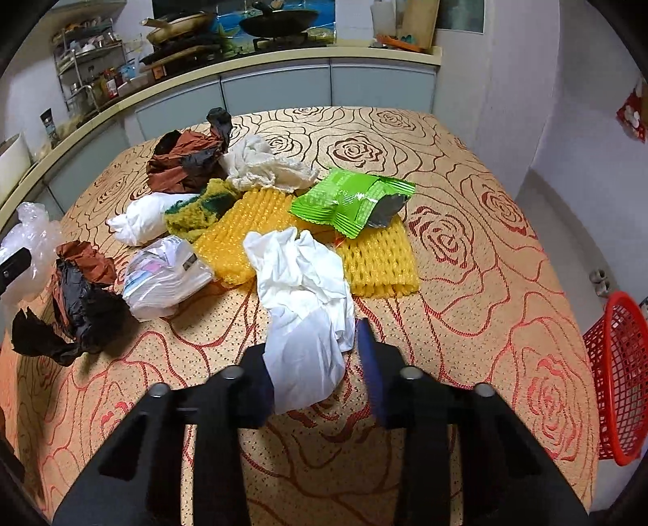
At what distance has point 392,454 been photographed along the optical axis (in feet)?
0.286

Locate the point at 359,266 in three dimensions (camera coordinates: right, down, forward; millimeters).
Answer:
(21, 1, 136)

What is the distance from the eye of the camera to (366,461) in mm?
86

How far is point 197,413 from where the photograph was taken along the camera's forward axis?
0.062 m

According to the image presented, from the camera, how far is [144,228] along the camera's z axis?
159 millimetres

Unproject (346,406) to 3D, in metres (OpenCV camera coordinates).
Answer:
(0.011, 0.066, 0.105)

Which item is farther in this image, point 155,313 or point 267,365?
point 155,313

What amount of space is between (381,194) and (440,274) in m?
0.065

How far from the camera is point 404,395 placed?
0.069 m

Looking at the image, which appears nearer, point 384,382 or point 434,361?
point 384,382

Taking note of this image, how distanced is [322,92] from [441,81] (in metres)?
0.424

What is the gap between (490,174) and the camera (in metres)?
0.227

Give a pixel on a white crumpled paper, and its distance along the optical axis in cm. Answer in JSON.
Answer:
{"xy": [304, 291], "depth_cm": 11.5}

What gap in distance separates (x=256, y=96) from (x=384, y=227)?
2.594 ft

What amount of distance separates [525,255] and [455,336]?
10.8 cm

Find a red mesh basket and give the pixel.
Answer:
[615,380]

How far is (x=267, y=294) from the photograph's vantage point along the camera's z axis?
11.3cm

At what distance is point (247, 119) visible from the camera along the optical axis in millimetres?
353

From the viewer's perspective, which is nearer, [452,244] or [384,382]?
[384,382]
